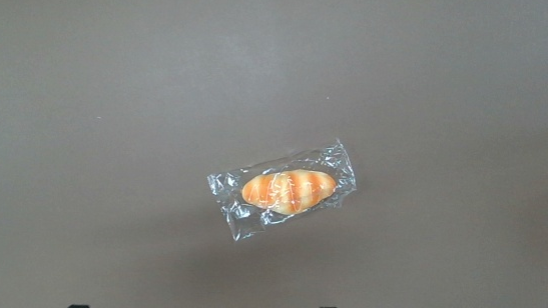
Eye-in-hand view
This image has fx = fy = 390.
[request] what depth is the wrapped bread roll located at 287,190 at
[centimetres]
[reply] approx. 55.7 centimetres
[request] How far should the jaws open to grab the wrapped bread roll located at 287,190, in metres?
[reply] approx. 0.063 metres
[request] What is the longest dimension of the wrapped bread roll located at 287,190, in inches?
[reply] approx. 5.3 inches
